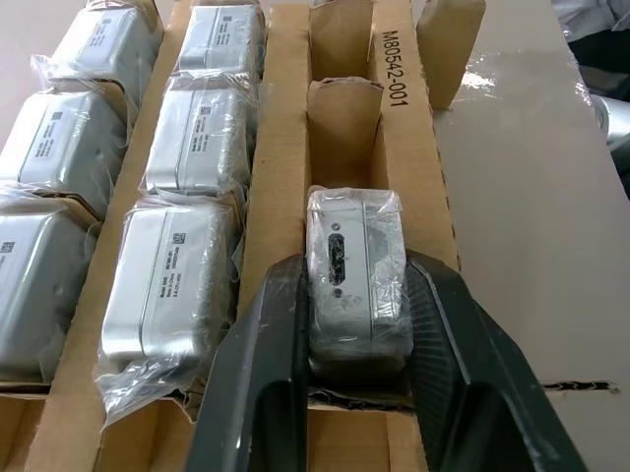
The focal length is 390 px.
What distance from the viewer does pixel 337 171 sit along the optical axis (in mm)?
144

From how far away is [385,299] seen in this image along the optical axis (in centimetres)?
7.6

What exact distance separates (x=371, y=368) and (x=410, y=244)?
0.040 metres

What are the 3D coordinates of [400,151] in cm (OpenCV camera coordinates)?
(2.6, -2.7, 11.8)

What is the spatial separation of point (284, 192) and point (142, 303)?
0.048 metres

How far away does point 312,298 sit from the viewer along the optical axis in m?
0.079

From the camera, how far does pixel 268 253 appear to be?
10.2 cm

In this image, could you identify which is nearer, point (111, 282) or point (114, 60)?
point (111, 282)

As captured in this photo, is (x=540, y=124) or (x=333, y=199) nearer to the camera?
(x=333, y=199)

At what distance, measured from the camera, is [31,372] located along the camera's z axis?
0.087 meters

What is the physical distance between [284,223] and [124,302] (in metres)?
0.044

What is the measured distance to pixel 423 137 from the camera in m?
0.121

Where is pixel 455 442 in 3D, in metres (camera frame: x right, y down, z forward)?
(0.023, 0.033, 0.062)

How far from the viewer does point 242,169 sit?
11.3cm

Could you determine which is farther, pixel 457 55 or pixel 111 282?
pixel 457 55

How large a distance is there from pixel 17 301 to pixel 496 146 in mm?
178

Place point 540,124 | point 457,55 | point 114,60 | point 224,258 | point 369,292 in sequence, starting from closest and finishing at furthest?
point 369,292 < point 224,258 < point 114,60 < point 457,55 < point 540,124

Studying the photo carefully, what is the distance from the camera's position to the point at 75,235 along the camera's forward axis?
0.343 ft

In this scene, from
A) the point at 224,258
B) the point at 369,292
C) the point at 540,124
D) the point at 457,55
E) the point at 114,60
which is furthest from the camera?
the point at 540,124

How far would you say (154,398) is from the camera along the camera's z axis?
0.254ft

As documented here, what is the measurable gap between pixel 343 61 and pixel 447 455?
0.141 m

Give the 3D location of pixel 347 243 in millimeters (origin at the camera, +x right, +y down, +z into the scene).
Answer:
(7, 1, 83)

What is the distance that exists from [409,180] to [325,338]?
0.195 ft
